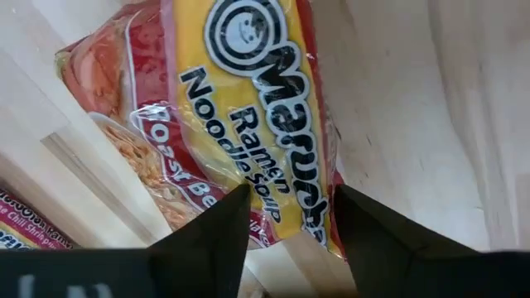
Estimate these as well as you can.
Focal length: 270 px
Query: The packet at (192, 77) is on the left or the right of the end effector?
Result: left
